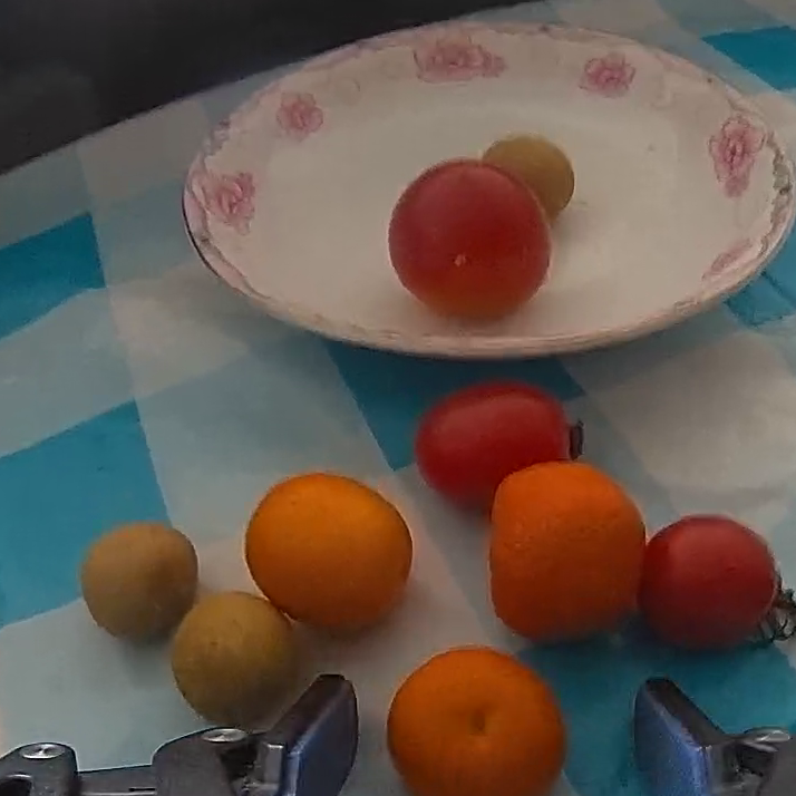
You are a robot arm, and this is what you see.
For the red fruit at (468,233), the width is 0.043 m.
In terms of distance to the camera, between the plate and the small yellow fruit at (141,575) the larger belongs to the plate.
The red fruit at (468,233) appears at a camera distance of 0.200 m.
